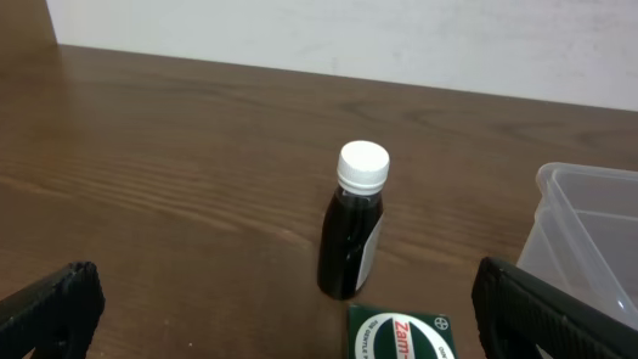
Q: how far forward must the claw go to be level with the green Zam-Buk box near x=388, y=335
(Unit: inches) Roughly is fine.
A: 3 in
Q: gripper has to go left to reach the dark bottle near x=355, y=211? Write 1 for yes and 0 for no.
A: 0
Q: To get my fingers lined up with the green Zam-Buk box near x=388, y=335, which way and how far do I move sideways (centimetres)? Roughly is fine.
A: right 6 cm
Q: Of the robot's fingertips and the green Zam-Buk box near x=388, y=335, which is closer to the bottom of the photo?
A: the green Zam-Buk box near x=388, y=335
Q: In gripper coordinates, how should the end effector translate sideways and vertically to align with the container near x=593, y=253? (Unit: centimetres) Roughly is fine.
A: right 16 cm, then down 6 cm
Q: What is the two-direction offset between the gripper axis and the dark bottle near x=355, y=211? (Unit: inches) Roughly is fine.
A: right 2 in, then down 3 in
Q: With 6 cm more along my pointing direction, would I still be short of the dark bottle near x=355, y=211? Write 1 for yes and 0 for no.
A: 1
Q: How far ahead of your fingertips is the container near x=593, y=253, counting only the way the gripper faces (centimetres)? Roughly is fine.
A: 8 cm
